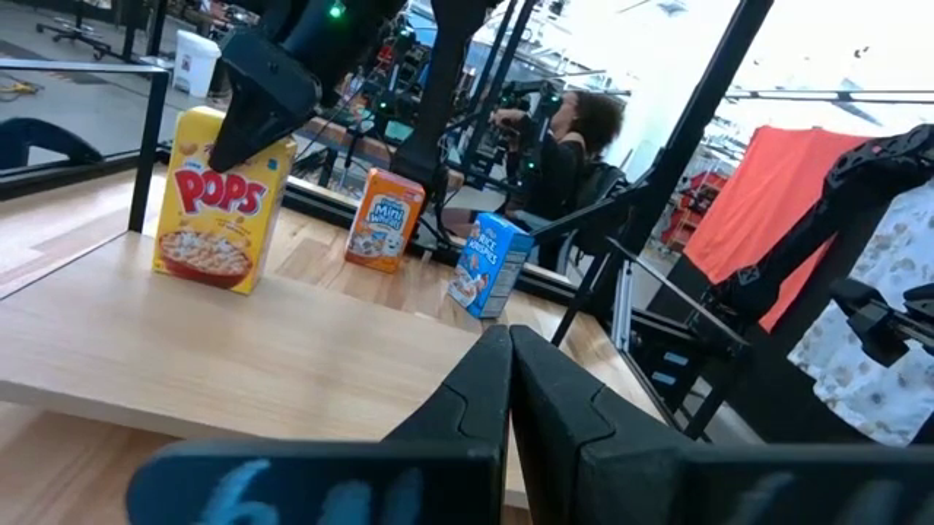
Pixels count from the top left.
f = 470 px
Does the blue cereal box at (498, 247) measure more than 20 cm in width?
No.
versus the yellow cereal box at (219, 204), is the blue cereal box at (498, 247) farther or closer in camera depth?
Farther.
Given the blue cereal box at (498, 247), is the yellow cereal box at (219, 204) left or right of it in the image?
Left.
